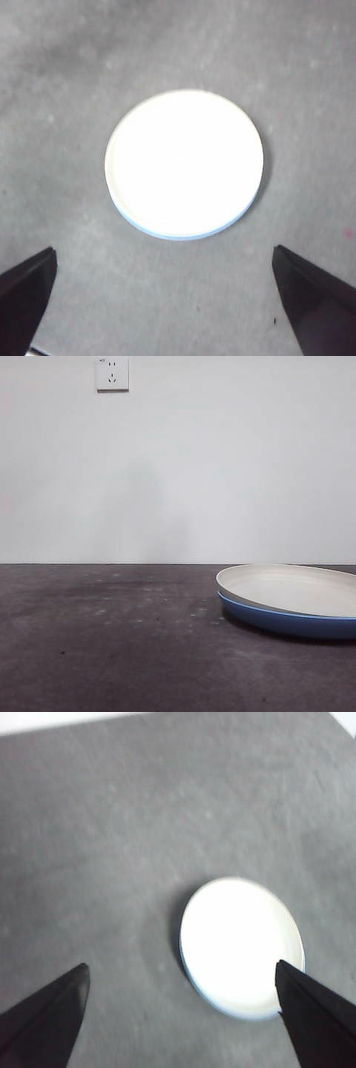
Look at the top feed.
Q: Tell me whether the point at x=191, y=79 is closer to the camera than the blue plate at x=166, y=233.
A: No.
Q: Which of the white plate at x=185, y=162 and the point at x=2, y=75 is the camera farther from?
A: The point at x=2, y=75.
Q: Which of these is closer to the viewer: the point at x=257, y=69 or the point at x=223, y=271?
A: The point at x=223, y=271.
